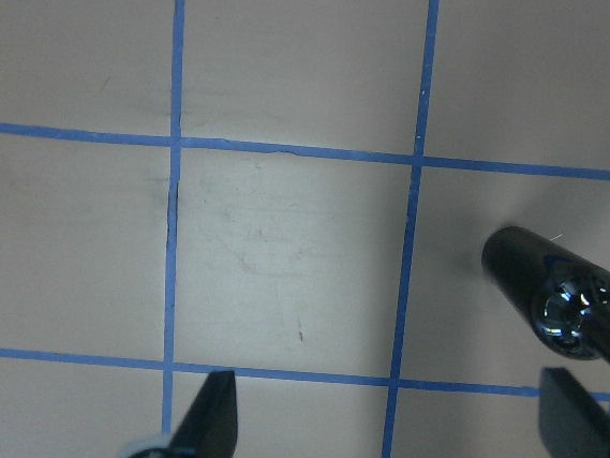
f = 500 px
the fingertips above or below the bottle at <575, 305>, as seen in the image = below
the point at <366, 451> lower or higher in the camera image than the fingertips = lower
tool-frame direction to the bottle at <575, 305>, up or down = down
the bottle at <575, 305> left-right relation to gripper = right
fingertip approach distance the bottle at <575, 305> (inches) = 7.2
